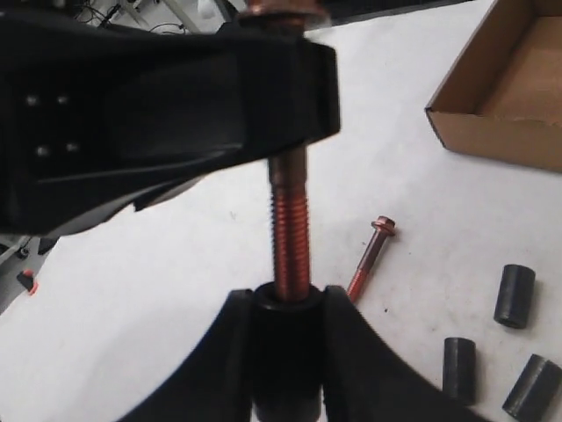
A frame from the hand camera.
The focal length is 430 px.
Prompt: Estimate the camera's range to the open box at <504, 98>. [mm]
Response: The open box at <504, 98> appears at a camera distance of 345 millimeters.

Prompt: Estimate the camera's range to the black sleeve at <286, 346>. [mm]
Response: The black sleeve at <286, 346> appears at a camera distance of 101 millimeters.

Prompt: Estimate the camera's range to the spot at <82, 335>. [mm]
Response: The spot at <82, 335> appears at a camera distance of 472 millimeters.

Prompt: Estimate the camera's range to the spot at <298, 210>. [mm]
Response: The spot at <298, 210> appears at a camera distance of 100 millimeters.

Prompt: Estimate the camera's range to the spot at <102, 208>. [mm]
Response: The spot at <102, 208> appears at a camera distance of 124 millimeters.

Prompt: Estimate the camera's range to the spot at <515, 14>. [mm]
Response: The spot at <515, 14> appears at a camera distance of 345 millimeters.

